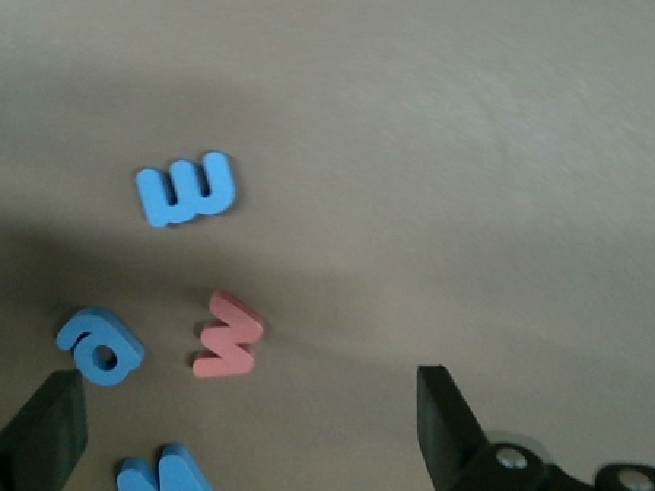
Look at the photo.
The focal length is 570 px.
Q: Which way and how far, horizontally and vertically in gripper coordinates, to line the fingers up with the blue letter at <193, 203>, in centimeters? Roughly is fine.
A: 3 centimeters to the left / 4 centimeters up.
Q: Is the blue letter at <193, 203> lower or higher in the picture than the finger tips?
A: Higher.
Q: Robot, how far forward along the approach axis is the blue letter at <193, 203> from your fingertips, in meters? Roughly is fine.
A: 0.07 meters.
